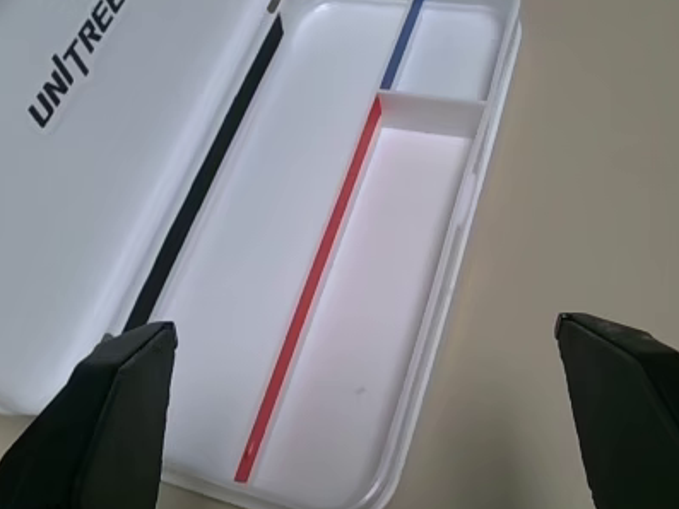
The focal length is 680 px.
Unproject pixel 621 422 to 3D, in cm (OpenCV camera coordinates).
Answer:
(4.2, 2.5, 9.9)

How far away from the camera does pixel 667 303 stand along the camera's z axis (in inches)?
7.61

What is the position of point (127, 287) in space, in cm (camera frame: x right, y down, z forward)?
(-6.3, 1.0, 19.7)

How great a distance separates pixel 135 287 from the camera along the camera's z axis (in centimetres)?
19.8

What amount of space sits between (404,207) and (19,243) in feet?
0.371

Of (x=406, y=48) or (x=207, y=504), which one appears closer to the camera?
(x=207, y=504)

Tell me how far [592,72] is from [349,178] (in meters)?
0.096

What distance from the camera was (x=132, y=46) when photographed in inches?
8.34

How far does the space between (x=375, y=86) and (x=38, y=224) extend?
0.118 meters

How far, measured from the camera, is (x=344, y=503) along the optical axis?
0.556ft

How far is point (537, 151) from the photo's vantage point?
0.745 feet

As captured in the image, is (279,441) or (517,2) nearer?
(279,441)

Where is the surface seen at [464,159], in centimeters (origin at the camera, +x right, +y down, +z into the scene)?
(4.0, -3.0, 22.4)

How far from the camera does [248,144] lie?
0.769ft

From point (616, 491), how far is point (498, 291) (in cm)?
10.5

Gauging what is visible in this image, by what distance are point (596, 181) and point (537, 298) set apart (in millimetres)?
47

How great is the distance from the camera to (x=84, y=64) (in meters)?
0.198

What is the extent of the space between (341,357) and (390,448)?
0.031 meters

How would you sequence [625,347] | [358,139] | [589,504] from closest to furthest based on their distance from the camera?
[625,347], [589,504], [358,139]

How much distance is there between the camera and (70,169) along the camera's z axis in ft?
0.624

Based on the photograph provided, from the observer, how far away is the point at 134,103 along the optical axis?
0.691 ft

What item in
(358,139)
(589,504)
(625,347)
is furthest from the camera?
(358,139)

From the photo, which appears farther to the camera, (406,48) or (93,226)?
(406,48)
